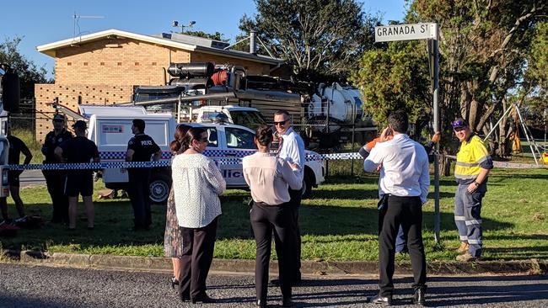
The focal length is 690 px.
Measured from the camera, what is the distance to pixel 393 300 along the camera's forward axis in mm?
7184

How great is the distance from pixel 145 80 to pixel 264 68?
7.12 metres

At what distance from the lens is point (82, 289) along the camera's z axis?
7.50 metres

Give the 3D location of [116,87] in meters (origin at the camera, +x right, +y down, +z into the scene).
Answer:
(-7.07, -2.98, 31.03)

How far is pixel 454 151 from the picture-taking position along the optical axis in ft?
71.8

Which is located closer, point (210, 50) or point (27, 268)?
point (27, 268)

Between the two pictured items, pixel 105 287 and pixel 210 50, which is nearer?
pixel 105 287

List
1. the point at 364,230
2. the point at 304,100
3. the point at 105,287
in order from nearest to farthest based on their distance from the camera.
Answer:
1. the point at 105,287
2. the point at 364,230
3. the point at 304,100

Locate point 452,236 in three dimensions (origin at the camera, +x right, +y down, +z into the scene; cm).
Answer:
(273, 127, 1056)

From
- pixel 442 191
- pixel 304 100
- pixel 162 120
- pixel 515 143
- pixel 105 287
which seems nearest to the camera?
pixel 105 287

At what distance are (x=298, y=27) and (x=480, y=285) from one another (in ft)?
136

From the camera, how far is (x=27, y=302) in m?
6.91

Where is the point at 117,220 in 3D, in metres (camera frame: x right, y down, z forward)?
(-2.75, 1.18, 12.12)

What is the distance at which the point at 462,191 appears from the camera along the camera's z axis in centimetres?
888

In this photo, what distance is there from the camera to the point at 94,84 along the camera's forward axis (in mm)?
34500

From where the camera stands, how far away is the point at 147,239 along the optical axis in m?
10.2

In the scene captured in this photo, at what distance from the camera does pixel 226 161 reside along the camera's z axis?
1437cm

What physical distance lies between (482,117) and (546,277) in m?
16.6

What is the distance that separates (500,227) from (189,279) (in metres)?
6.58

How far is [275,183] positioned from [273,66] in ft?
107

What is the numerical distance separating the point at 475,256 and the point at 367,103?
1232 cm

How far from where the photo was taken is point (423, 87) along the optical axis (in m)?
20.4

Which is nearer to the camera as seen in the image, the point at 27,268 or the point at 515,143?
the point at 27,268
